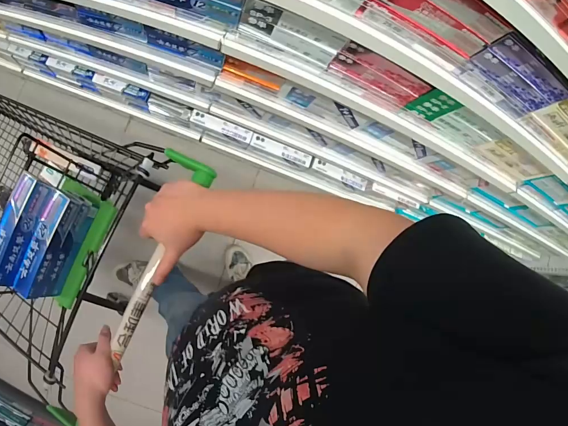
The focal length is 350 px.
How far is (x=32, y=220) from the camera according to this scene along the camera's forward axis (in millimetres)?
515

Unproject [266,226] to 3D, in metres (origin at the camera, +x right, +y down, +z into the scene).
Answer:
(-0.021, 0.016, 0.419)

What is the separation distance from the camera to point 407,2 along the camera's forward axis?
0.419m

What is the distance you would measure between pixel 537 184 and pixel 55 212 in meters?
1.180

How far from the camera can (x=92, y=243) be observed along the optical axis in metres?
0.670

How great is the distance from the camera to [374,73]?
638 mm

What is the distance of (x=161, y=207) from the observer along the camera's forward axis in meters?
0.471

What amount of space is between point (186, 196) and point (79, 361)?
312mm

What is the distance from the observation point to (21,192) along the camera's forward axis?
487mm

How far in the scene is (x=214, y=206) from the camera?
0.457 m

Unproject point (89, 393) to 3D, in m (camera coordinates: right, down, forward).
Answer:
(-0.279, 0.272, 0.403)

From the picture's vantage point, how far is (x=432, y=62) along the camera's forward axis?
20.68 inches

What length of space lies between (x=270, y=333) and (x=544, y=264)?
1.694 metres

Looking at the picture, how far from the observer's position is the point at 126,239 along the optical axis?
4.192 ft

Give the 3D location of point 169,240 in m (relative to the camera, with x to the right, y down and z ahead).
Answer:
(-0.161, 0.041, 0.474)
